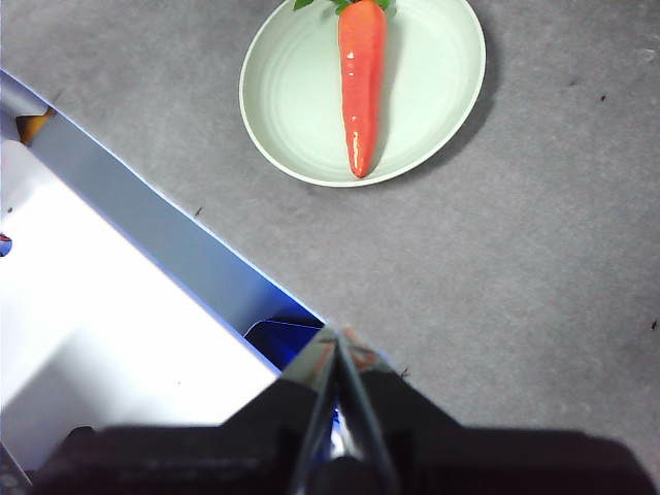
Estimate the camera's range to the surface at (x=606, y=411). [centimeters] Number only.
29.0
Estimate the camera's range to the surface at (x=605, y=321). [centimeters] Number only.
30.3
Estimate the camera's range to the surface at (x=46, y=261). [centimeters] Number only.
41.5
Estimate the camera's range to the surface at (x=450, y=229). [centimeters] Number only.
34.4
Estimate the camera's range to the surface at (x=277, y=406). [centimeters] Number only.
8.5
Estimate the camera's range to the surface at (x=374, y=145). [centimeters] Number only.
36.2
